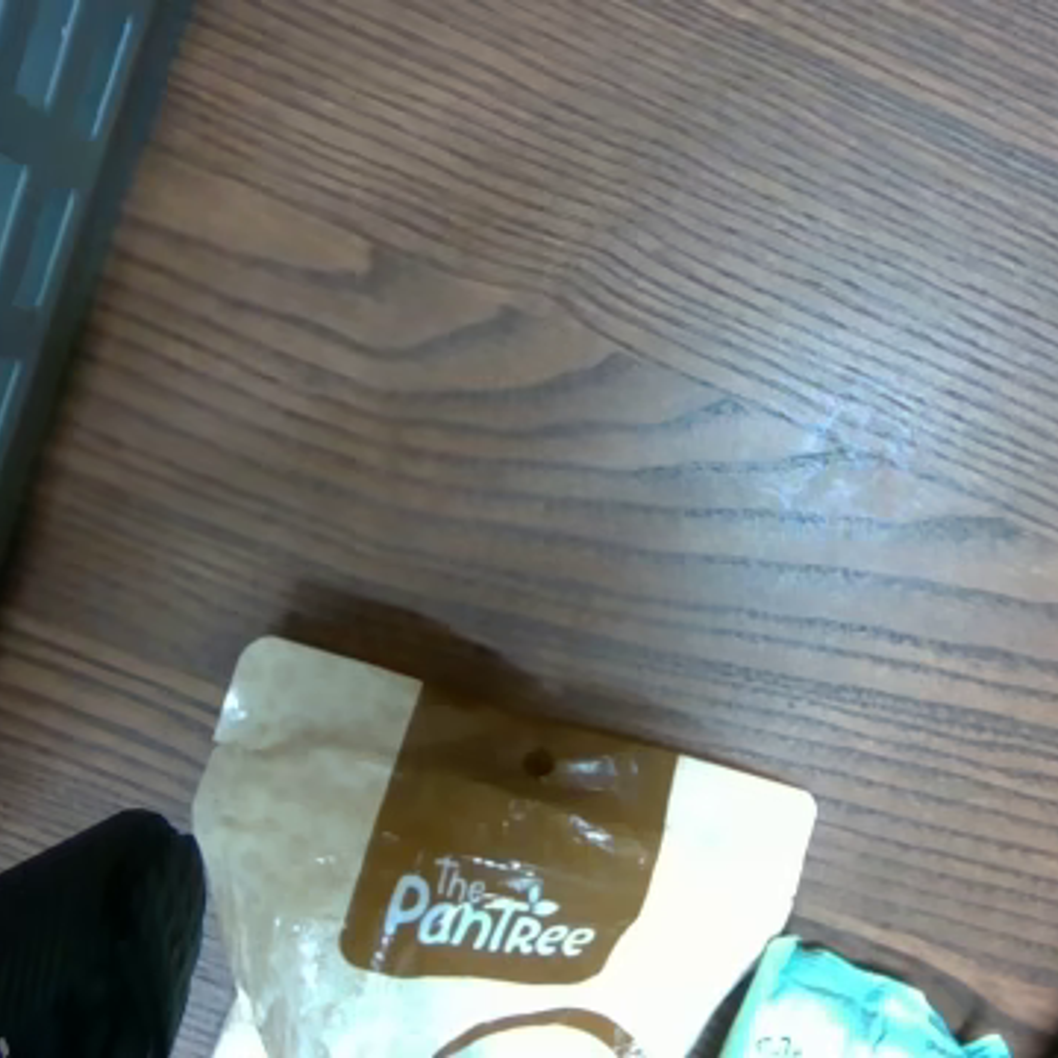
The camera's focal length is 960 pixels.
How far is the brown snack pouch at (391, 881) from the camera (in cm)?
24.3
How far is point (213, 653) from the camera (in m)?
0.25
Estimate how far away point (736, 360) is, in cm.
25.1
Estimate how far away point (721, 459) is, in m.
0.25
